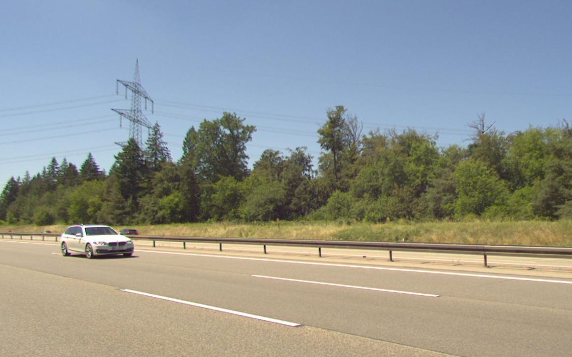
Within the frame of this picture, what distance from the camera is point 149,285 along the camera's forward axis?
40.8 ft

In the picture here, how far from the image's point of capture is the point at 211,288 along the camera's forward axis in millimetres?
11518

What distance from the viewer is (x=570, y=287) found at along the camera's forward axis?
10206mm

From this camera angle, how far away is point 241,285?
11953 millimetres

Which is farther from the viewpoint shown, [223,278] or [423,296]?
[223,278]

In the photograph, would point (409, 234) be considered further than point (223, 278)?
Yes

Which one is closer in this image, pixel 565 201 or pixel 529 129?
pixel 565 201

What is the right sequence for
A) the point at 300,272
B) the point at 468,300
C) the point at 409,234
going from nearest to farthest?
1. the point at 468,300
2. the point at 300,272
3. the point at 409,234

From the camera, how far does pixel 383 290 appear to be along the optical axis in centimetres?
1053

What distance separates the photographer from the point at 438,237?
41863 mm

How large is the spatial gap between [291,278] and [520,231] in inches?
1192

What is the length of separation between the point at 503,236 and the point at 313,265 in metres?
25.8

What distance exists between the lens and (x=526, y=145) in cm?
6869

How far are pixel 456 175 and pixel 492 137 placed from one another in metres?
17.8

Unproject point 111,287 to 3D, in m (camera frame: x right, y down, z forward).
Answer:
(-4.22, 2.60, 12.20)

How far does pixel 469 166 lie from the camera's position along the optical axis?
5993 cm

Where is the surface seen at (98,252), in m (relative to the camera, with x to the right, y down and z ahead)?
(-9.31, 3.66, 25.33)

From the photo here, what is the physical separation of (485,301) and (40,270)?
1521 centimetres

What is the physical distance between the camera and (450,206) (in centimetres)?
6013

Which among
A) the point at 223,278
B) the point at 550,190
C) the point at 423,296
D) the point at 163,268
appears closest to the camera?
the point at 423,296

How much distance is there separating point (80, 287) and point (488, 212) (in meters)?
54.1

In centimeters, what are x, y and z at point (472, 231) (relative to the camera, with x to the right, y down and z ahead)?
(1599, 440, 4031)

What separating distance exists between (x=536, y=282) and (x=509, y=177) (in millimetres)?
66520
